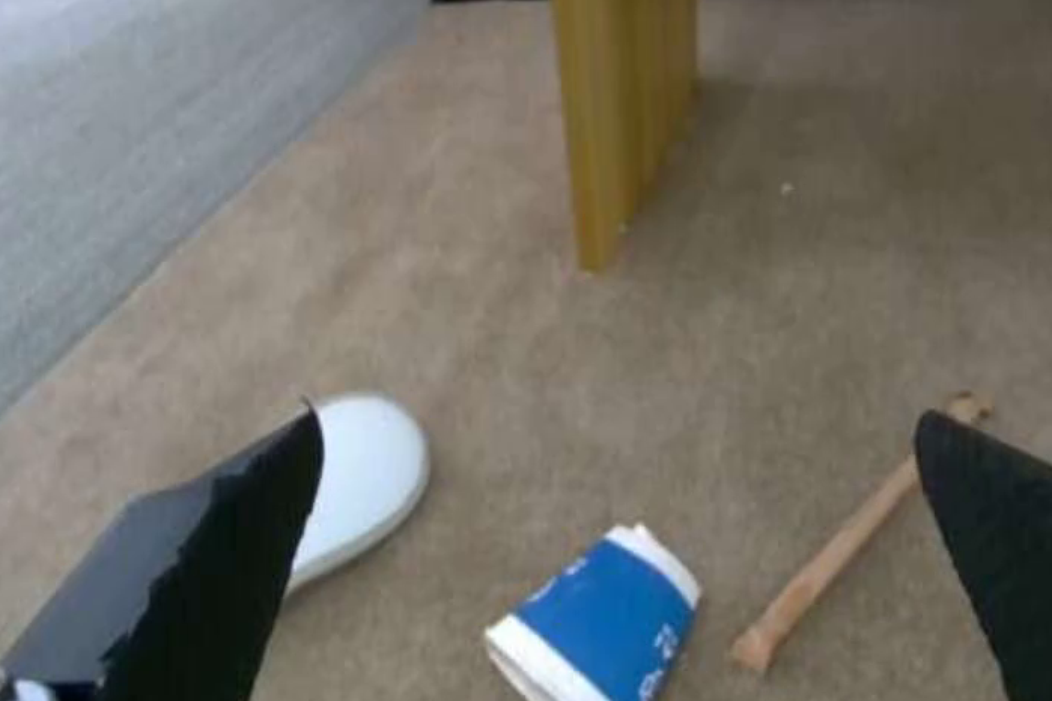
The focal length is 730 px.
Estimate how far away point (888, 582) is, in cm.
46.1
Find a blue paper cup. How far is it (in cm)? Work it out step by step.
Pixel: (598, 640)
Opposite edges: (551, 580), (661, 690)
Size in pixels = √((661 - 551)² + (690 - 580)²) = 156 px
Physical size ≈ 9.2 cm
Distance from the camera = focal length × physical size / size in pixels = 730 × 9.2 / 156 = 43.1 cm
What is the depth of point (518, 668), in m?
0.45
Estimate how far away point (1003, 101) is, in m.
0.80
